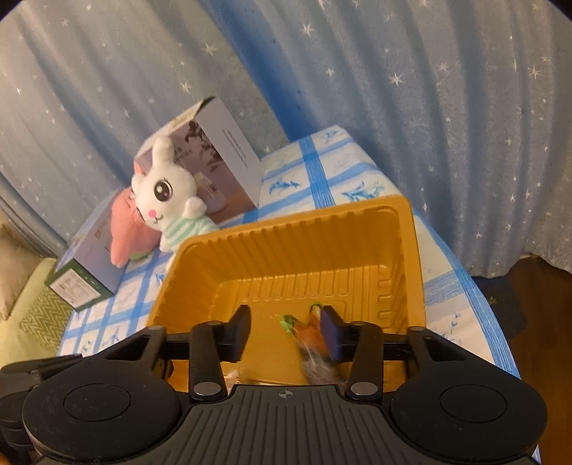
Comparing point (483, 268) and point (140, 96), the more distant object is point (483, 268).
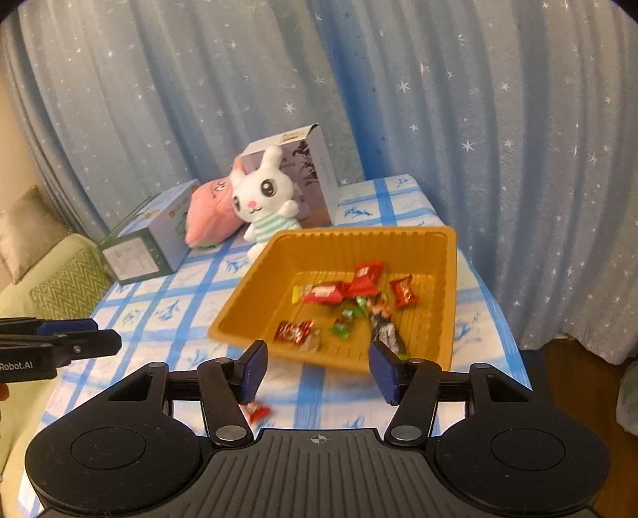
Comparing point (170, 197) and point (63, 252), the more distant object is point (63, 252).
